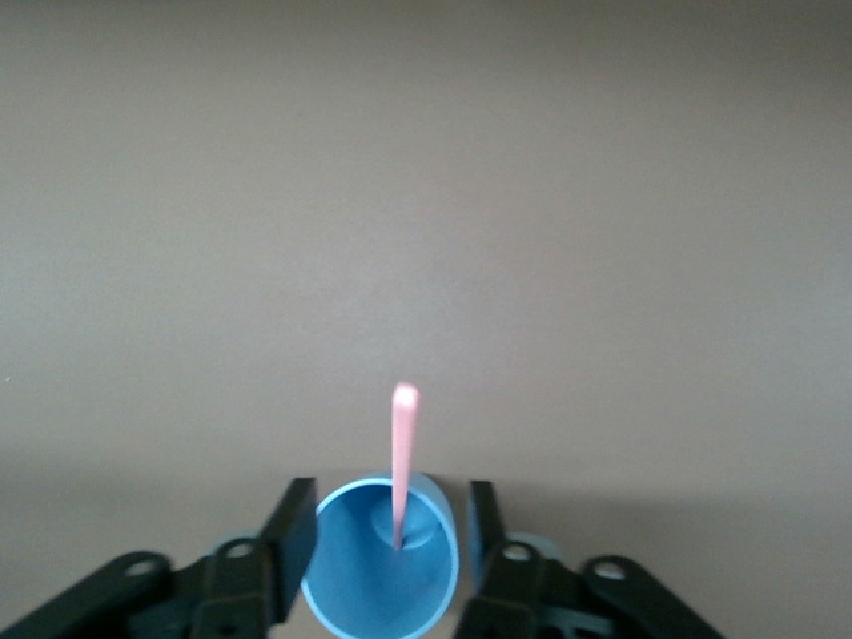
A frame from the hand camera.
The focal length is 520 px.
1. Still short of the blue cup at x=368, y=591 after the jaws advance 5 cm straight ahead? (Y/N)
Y
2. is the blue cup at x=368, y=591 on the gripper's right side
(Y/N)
N
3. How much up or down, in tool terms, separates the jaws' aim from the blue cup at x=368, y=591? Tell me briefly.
I'd say 10 cm down.
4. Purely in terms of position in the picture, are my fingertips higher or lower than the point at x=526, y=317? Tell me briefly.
In the picture, the fingertips appear lower than the point at x=526, y=317.
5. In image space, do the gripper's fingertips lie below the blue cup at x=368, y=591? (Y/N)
N.
